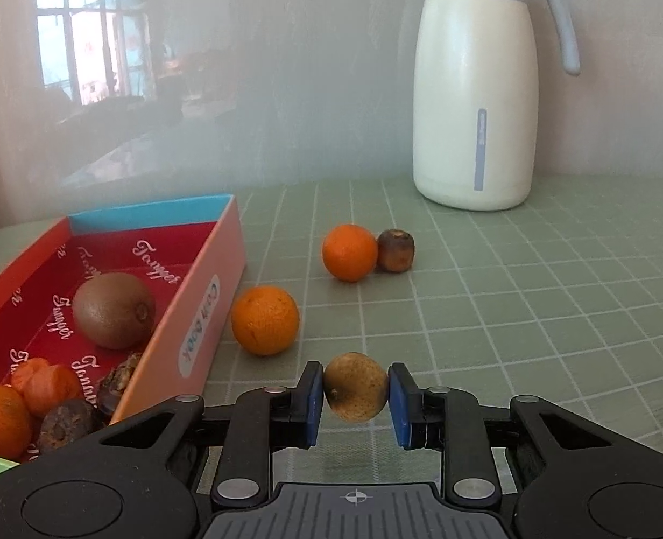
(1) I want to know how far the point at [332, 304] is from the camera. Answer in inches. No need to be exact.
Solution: I'd say 10 inches.
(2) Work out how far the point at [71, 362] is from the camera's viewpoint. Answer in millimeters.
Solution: It's about 218 millimeters away.
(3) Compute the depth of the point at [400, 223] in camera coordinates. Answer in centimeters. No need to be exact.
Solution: I'd say 36 centimeters.
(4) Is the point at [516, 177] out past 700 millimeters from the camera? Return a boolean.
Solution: False
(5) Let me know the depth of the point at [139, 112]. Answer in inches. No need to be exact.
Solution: Approximately 18 inches.
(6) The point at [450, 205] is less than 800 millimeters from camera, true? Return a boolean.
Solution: True
